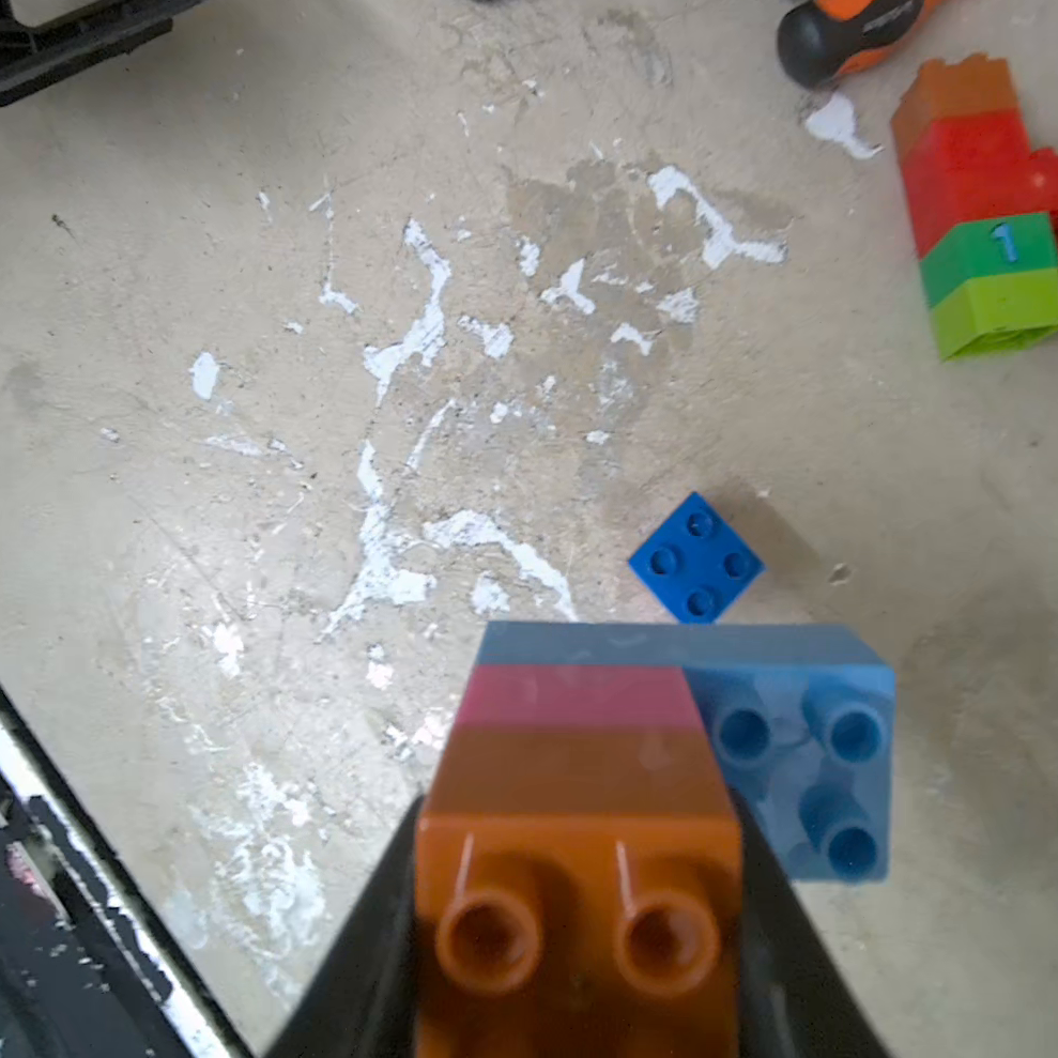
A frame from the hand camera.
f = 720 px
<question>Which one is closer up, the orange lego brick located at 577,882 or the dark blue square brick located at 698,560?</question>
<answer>the orange lego brick</answer>
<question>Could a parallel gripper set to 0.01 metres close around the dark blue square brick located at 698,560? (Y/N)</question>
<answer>N</answer>
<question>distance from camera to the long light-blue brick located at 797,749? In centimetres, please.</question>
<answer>10.8 centimetres</answer>
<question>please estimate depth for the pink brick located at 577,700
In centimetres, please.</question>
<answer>9.6 centimetres</answer>
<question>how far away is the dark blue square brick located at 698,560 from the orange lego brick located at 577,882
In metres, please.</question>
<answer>0.165 metres</answer>
